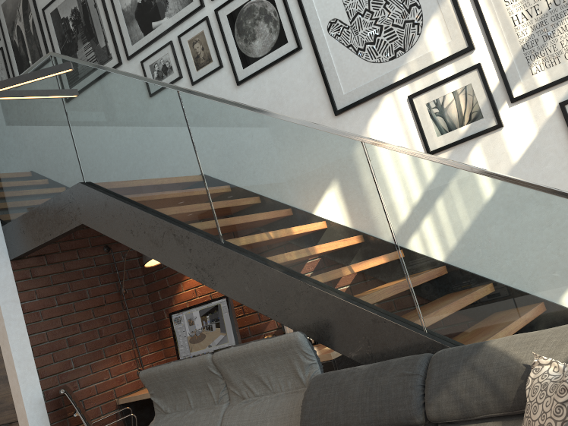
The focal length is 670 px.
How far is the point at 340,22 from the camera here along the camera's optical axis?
4.52m

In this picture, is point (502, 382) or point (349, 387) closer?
point (502, 382)

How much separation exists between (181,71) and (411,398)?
11.8ft

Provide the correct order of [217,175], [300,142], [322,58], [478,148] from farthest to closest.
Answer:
[322,58] → [478,148] → [217,175] → [300,142]

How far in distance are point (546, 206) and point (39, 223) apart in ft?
11.4

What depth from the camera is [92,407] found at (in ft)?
17.2

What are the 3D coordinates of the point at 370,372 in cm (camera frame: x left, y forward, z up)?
(-38, 299, -70)

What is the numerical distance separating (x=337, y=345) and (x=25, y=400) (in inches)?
106

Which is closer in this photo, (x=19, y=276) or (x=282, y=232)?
(x=282, y=232)

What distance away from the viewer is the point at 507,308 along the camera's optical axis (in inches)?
113

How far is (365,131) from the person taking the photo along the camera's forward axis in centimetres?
451

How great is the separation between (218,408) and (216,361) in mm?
266

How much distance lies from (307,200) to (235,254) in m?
0.55

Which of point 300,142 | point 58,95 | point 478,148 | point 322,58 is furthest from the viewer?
point 322,58

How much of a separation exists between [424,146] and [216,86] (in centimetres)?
184

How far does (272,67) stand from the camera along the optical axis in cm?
492

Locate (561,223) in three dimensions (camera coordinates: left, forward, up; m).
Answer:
(-1.11, 2.71, -0.04)

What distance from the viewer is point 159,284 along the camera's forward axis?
588cm

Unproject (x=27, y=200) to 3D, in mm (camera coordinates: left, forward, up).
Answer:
(1892, 4942, 96)

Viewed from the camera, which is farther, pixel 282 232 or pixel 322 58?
pixel 322 58

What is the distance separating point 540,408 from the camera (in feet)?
7.23

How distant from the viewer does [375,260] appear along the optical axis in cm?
323

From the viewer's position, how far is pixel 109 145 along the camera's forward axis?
4326 millimetres
